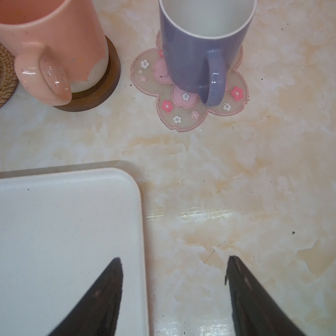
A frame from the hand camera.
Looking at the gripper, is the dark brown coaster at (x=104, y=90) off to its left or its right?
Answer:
Going by the photo, left.
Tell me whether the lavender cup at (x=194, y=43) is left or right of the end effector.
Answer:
Should be right.
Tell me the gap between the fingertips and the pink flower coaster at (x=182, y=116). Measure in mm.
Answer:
It measures 176 mm.
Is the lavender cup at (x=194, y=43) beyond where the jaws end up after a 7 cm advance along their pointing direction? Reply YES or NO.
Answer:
YES.
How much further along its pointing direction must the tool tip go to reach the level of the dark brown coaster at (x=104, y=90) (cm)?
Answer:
Around 18.0 cm forward.
